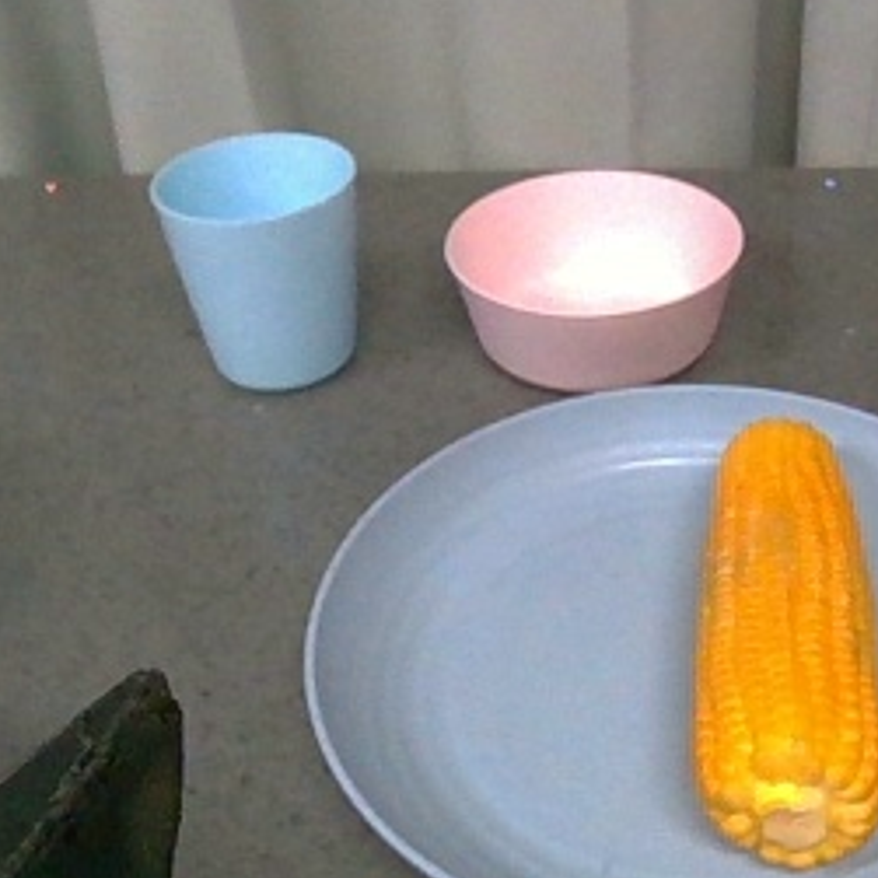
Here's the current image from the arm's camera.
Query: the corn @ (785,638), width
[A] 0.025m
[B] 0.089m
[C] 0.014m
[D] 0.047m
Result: D
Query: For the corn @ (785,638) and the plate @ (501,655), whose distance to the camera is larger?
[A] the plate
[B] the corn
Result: A
